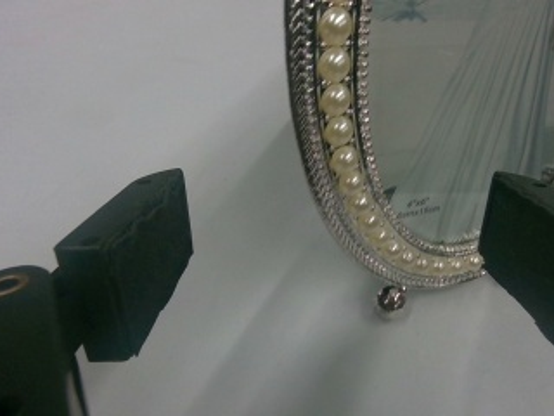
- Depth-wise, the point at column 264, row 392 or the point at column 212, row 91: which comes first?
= point at column 264, row 392
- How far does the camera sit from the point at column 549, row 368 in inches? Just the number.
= 5
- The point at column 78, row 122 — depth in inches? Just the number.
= 8
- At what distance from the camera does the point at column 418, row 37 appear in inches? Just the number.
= 4
